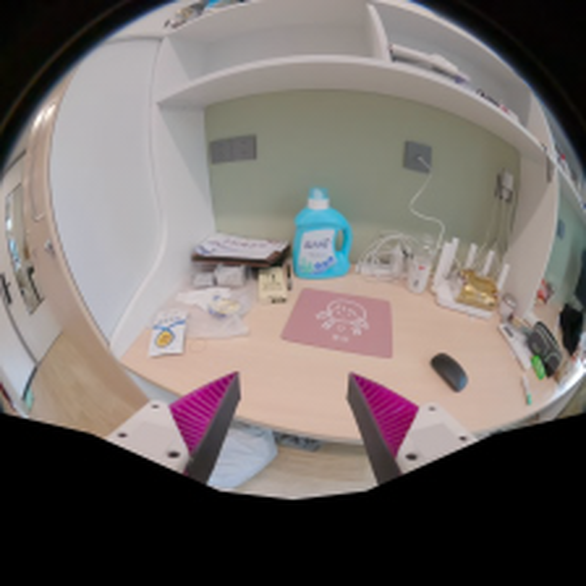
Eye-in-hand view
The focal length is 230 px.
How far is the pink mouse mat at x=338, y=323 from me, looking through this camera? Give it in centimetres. 55.7 cm
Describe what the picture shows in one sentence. A fisheye view shows a gripper with magenta-and-black fingers in front of a light wooden desk holding a blue bottle, a pink mat, a dark computer mouse and various other items beneath white shelves.
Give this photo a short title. Gripper facing a cluttered desk
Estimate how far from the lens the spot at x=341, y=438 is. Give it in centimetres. 32.9 cm
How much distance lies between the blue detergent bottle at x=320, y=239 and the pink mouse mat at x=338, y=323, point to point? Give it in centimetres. 24.5 cm
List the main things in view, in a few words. Blue bottle, pink mat, computer mouse, white router, cables, papers, plastic bag, desk, shelves, gripper fingers
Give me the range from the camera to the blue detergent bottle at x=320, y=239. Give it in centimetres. 64.2 cm
